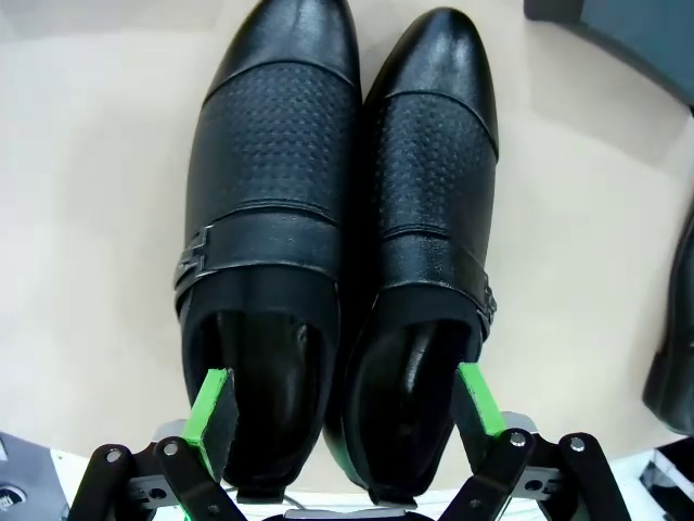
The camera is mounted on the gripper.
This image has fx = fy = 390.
Operator: Which is nearest the camera out of the surface at (176, 91) and the surface at (677, 274)?
Robot: Looks like the surface at (176, 91).
Operator: What's the straight distance from the surface at (176, 91) over to the surface at (307, 78)? Measure in centimetres.
Robot: Around 9.3 centimetres, point to point.
Operator: Guess how far the surface at (307, 78) is from the lens. Measure in centimetres.
Robot: The camera is 16.8 centimetres from the surface at (307, 78).
Operator: What's the depth of the surface at (342, 91) in this frame? Measure in centimetres.
Robot: 17.5 centimetres from the camera.
Operator: Which object lies further away from the lens, the surface at (180, 49) or the surface at (282, 35)?
Robot: That would be the surface at (180, 49).
